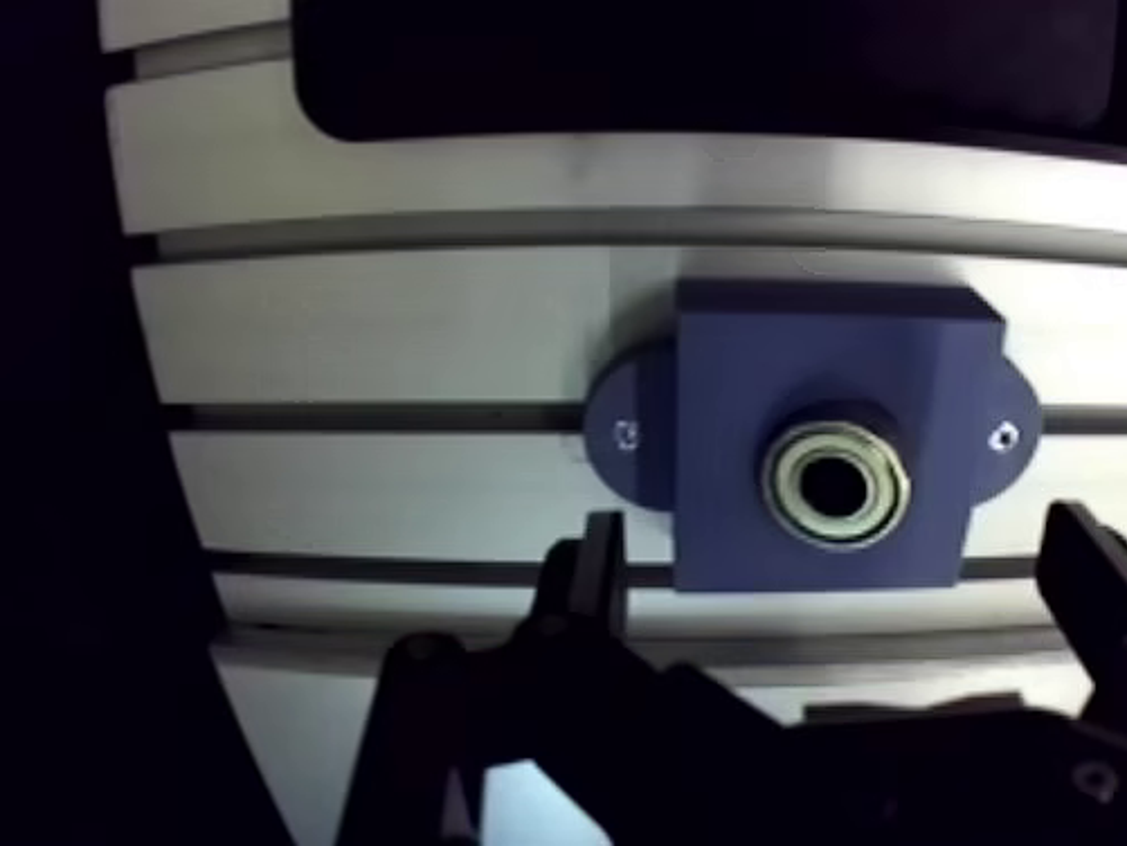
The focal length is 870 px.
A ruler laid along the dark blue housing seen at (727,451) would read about 11.9 cm.
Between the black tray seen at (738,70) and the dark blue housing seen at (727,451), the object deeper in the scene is the dark blue housing.
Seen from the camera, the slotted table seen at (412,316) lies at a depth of 20.7 cm.
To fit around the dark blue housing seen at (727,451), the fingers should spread 8.0 cm.
